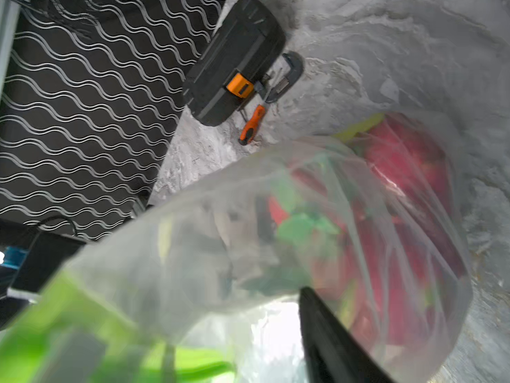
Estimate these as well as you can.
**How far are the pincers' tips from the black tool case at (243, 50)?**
Around 17.6 inches, I'd say.

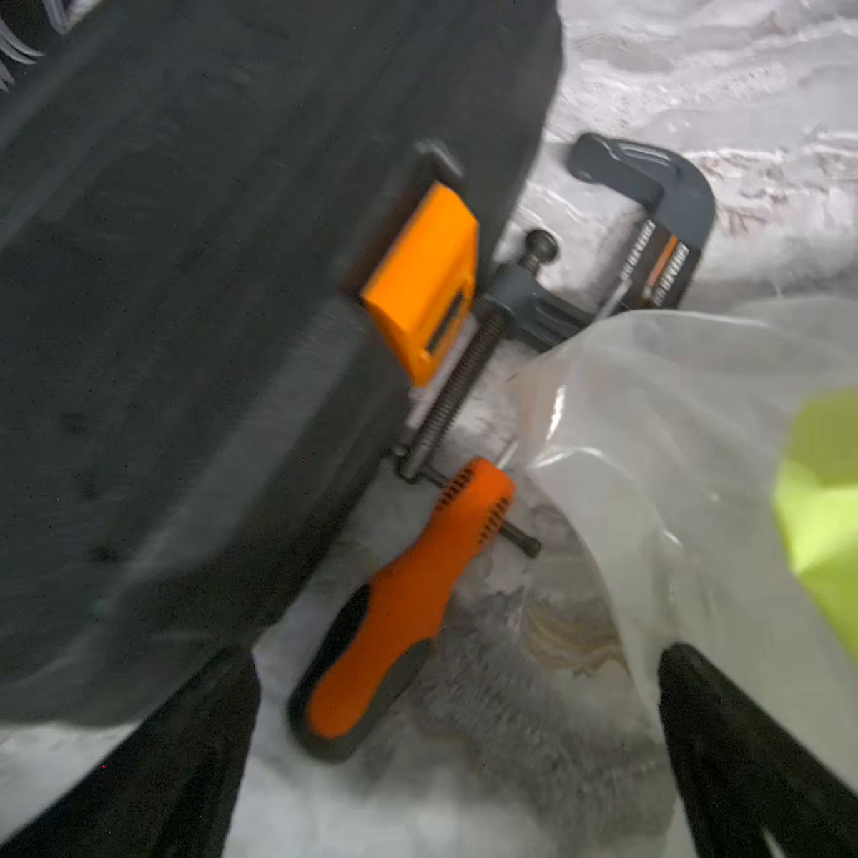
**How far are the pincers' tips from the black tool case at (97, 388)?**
Around 3.8 inches, I'd say.

